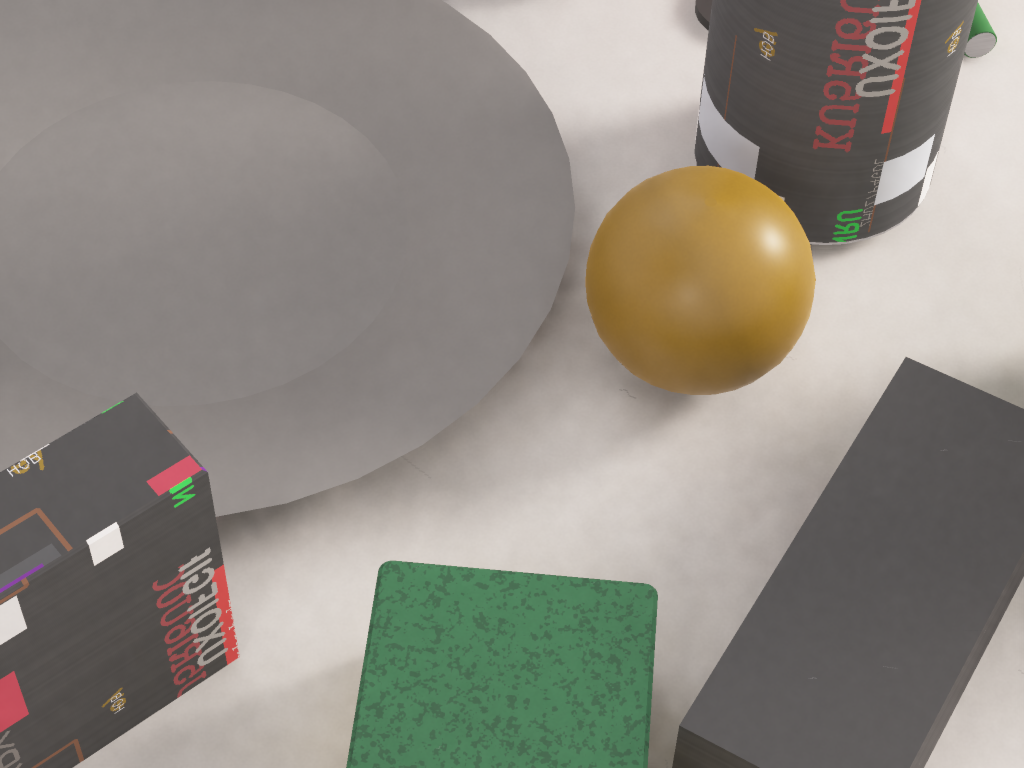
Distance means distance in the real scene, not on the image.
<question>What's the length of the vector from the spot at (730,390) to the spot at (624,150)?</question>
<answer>~10.0cm</answer>
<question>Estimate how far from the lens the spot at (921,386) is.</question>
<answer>~46.6cm</answer>
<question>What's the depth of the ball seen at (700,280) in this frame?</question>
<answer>~47.6cm</answer>
